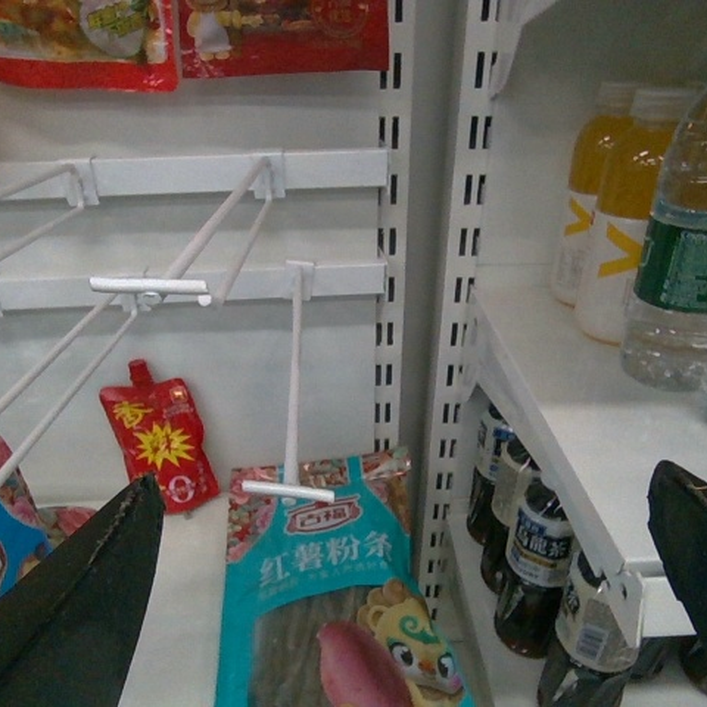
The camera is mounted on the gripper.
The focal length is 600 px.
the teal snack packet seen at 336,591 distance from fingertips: 44 cm
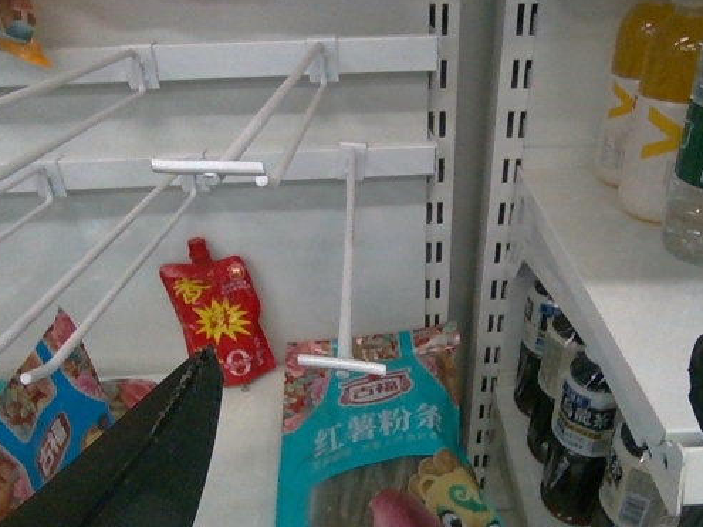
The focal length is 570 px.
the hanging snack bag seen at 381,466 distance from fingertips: 44 cm
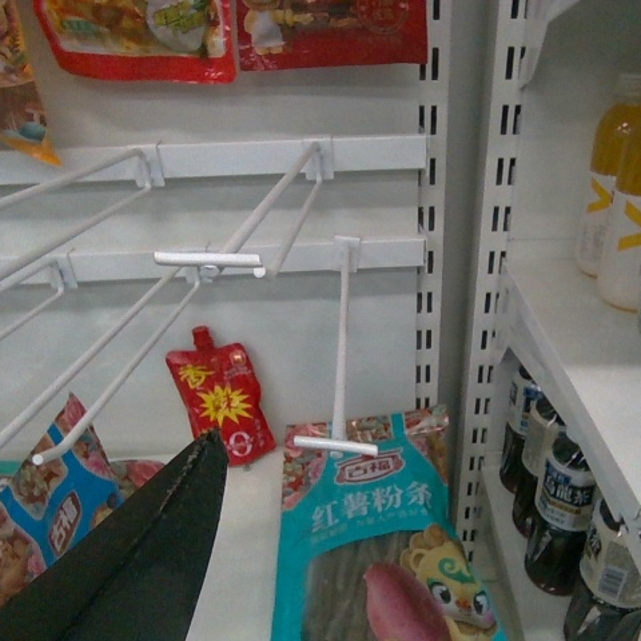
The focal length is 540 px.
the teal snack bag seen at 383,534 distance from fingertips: 44 cm
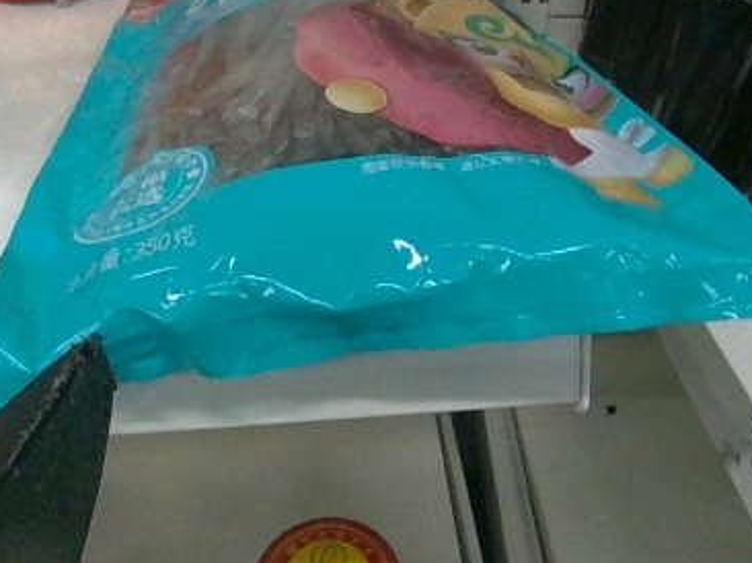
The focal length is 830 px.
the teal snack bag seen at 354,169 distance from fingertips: 13 cm
